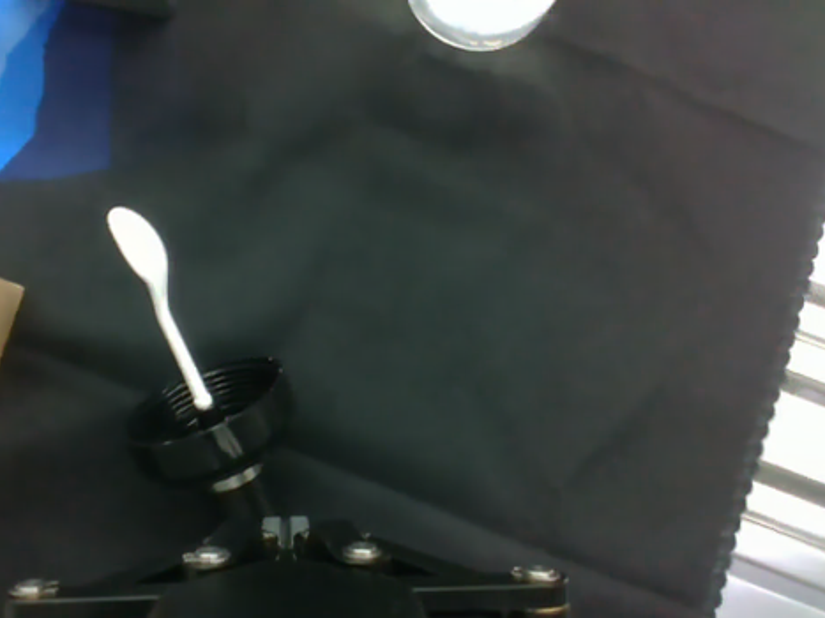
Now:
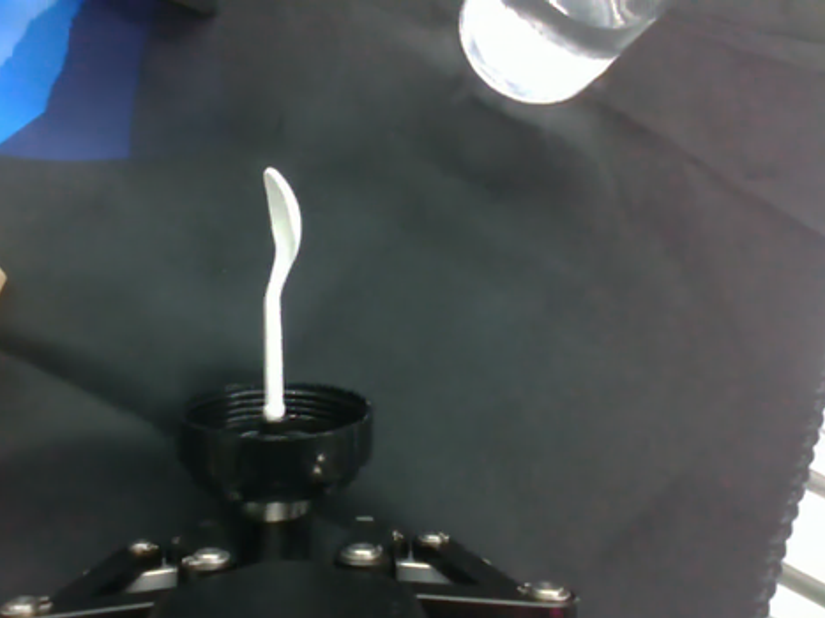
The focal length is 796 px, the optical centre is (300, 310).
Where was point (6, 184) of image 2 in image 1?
[10, 206]
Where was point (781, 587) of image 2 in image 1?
[759, 485]
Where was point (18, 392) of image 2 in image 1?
[47, 385]
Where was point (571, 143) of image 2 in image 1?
[527, 85]
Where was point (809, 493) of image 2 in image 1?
[786, 394]
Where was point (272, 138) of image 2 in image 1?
[238, 126]
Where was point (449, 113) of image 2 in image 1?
[403, 75]
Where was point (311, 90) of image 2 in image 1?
[269, 74]
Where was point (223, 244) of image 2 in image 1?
[204, 232]
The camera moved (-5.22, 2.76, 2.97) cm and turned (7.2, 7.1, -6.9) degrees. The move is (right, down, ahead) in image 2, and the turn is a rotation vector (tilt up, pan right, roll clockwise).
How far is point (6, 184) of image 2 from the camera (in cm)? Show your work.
Match in image 1: (10, 206)
Lens distortion: small
Corrected for the turn = (10, 206) rotated by (-7.2, -7.1, 6.9) degrees = (-94, 262)
Parallax in x = -94 - 6 = -100 px
Pixels from centre = -94 - 300 = -394 px
Depth = (focal length * move right - pixels from centre * move ahead) / parallax = (796 * (-5.22) - (-394) * 2.97) / (-100) = (-4155.12 - (-1170.18)) / (-100) = -2984.94 / (-100) = 29.8 cm
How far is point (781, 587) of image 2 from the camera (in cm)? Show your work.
Match in image 1: (759, 485)
Lens distortion: small
Corrected for the turn = (759, 485) rotated by (-7.2, -7.1, 6.9) degrees = (622, 627)
Parallax in x = 622 - 781 = -159 px
Pixels from centre = 622 - 300 = 322 px
Depth = (focal length * move right - pixels from centre * move ahead) / parallax = (796 * (-5.22) - 322 * 2.97) / (-159) = (-4155.12 - 956.34) / (-159) = -5111.46 / (-159) = 32.1 cm
